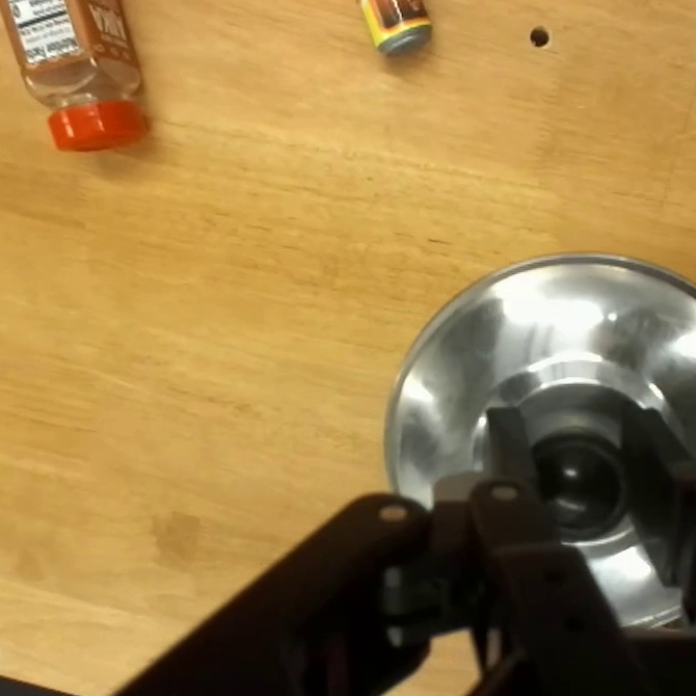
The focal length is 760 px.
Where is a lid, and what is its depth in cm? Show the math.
Pixel: (100, 126)
Endpoints: (52, 134), (143, 118)
Span in the image = √((143 - 52)² + (134 - 118)²) = 92 px
Physical span ≈ 4.3 cm
Depth = focal length · physical span / span in the image = 760 · 4.3 / 92 = 35.5 cm
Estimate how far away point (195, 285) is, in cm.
42.5
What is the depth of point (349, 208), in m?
0.405
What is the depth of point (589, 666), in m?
0.079
